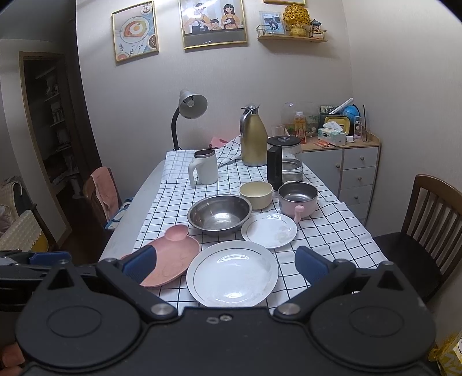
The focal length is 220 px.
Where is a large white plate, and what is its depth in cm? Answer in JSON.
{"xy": [234, 273], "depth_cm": 47.6}
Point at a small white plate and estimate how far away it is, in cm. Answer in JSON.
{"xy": [271, 230], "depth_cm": 59.5}
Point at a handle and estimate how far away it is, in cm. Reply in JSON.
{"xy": [299, 209], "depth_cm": 55.2}
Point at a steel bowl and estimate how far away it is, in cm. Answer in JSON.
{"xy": [220, 214], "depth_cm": 68.7}
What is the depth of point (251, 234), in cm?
59.2
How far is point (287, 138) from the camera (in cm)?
74.8
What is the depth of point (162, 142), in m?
1.336
